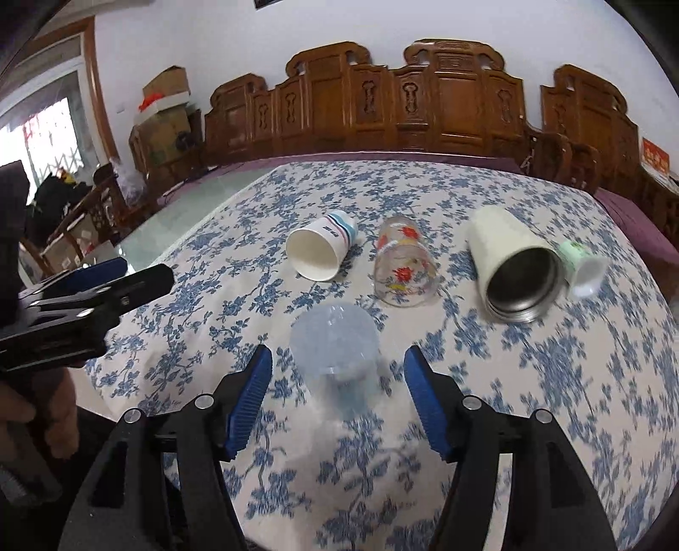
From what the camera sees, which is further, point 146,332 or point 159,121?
point 159,121

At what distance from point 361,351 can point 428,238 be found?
264mm

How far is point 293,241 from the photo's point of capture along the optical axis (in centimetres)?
30.3

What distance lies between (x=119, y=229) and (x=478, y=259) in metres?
1.650

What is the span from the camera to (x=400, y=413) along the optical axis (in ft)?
0.608

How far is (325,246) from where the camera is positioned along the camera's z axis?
29.0 cm

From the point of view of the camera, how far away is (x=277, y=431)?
18.6 cm

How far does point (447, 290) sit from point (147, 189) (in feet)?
6.432

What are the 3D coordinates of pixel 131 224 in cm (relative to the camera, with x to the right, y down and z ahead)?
(-135.7, -40.6, 128.6)

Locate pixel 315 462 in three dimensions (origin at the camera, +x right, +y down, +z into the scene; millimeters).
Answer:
(-17, 133, 163)

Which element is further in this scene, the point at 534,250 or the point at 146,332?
the point at 146,332

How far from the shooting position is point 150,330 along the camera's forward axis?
0.295 m

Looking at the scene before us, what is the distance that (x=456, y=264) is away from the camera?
30.7 centimetres

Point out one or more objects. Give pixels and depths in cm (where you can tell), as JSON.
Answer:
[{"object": "paper cup", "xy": [321, 250], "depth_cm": 29.9}, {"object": "printed glass", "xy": [403, 263]}, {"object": "small green-and-white cup", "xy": [584, 267]}, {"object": "floral tablecloth", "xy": [531, 382], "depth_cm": 17.5}, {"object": "cream steel-lined tumbler", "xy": [514, 267], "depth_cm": 22.6}, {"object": "clear plastic cup", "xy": [335, 356]}]

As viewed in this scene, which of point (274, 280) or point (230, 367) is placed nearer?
point (230, 367)

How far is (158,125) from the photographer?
4.225 ft

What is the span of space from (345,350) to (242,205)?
0.527 m

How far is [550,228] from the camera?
34.3 centimetres
